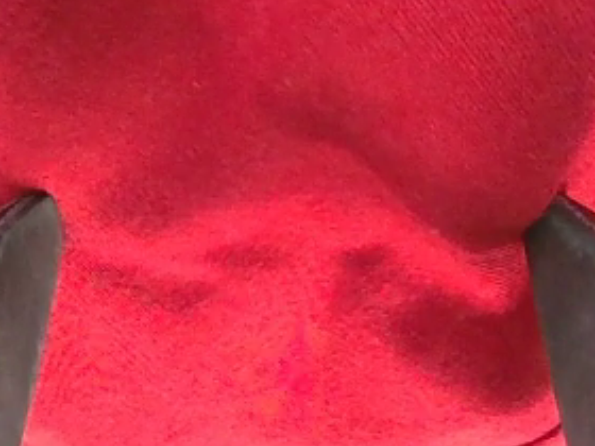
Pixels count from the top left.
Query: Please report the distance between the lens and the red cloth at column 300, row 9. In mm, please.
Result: 123 millimeters
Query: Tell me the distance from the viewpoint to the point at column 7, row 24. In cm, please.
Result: 12.5 centimeters
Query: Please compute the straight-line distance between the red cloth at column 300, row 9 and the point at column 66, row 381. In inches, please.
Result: 3.5 inches
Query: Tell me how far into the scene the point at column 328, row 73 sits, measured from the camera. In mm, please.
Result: 128 millimeters
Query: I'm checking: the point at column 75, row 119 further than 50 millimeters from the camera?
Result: yes
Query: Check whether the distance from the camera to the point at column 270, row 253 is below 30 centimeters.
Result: yes
